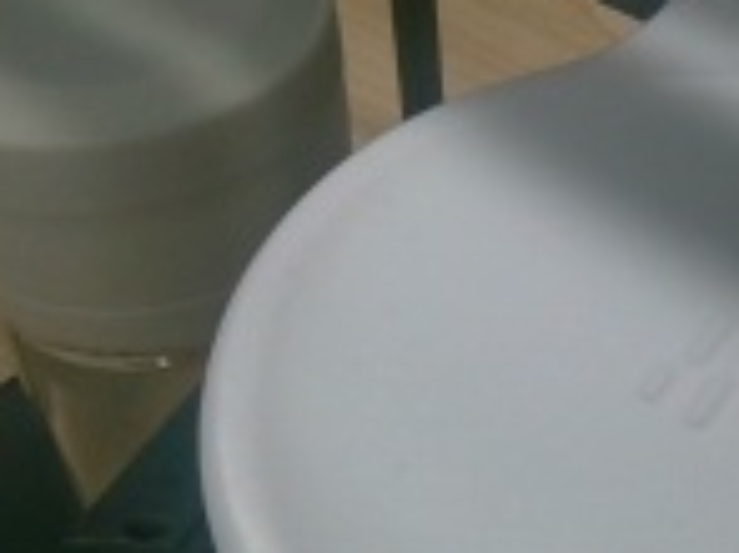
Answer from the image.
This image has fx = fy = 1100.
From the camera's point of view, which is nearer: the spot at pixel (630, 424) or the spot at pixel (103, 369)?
The spot at pixel (630, 424)
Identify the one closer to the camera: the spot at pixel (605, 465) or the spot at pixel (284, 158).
The spot at pixel (605, 465)
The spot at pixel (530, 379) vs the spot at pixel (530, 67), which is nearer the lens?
The spot at pixel (530, 379)
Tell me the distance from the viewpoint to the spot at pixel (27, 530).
0.284 meters
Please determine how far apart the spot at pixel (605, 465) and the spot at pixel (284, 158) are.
0.093 meters
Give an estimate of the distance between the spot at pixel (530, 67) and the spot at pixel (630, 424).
0.386 meters
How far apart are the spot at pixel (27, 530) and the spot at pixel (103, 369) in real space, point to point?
0.133 meters
